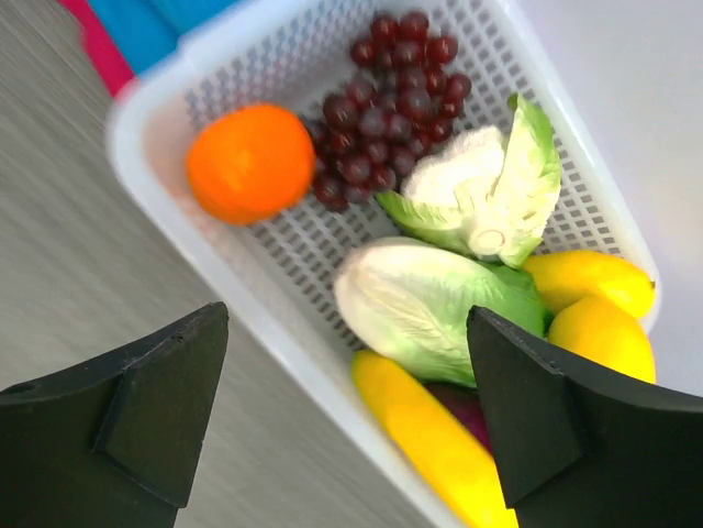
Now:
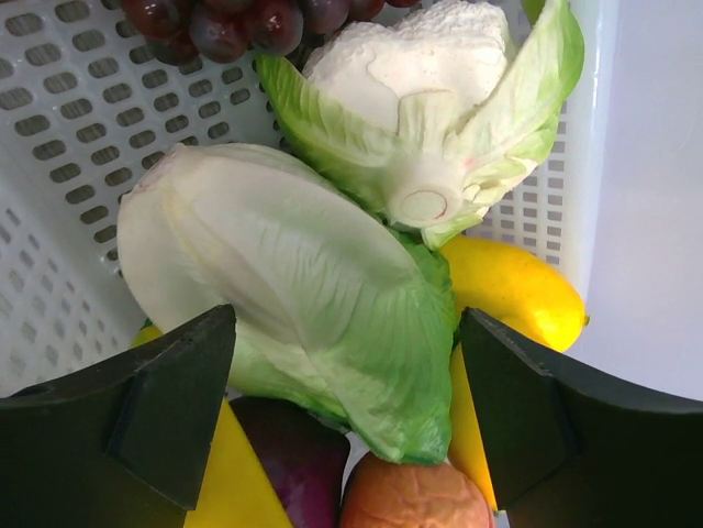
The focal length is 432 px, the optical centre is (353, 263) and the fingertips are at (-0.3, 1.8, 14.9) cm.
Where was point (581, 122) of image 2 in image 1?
[581, 158]
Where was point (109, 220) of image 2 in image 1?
[324, 300]
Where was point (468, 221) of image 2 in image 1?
[530, 242]
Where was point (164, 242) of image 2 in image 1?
[357, 295]
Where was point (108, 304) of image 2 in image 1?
[332, 345]
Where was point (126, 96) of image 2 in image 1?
[320, 235]
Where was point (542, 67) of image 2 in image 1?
[525, 146]
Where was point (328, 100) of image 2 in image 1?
[417, 203]
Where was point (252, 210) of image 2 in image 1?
[395, 269]
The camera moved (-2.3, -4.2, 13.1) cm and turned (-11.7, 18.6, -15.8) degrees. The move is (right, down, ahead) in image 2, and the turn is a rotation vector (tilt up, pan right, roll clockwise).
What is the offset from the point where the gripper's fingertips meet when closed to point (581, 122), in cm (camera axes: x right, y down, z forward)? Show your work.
In image 1: (581, 158)
Lens distortion: small
Corrected for the turn = (581, 158) rotated by (11.7, -18.6, 15.8) degrees = (461, 123)
Shift in x = 461 − 581 = -120 px
Pixels from centre = 461 − 353 = 108 px
Depth = (focal length × move right − pixels from centre × move ahead) / shift = (432 × (-2.3) − 108 × 13.1) / (-120) = (-993.6 − 1414.8) / (-120) = -2408.4 / (-120) = 20.1 cm
Right of the camera ≈ 10.8 cm
Down from the camera ≈ -6.6 cm
Offset = (right, down, depth) − fingertips = (10.8, -6.6, 20.1) − (-0.3, 1.8, 14.9) = (11.1, -8.4, 5.2) cm
Would the fingertips close on that exact spot? no
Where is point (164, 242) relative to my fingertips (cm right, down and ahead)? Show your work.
In image 1: (357, 295)
Lens distortion: small
Corrected for the turn = (357, 295) rotated by (11.7, -18.6, 15.8) degrees = (216, 186)
Shift in y = 186 − 242 = -56 px
Pixels from centre = 186 − 263 = -77 px
Depth = (focal length × move down − pixels from centre × move ahead) / shift = (432 × (-4.2) − (-77) × 13.1) / (-56) = (-1814.4 − (-1008.7)) / (-56) = -805.7 / (-56) = 14.4 cm
Right of the camera = (x − centre x) × depth / focal length = (164 − 353) × 14.4 / 432 = -6.3 cm
Down from the camera = (y − centre y) × depth / focal length = (242 − 263) × 14.4 / 432 = -0.7 cm
Offset = (right, down, depth) − fingertips = (-6.3, -0.7, 14.4) − (-0.3, 1.8, 14.9) = (-6.0, -2.5, -0.5) cm
Would the fingertips close on that exact spot? no
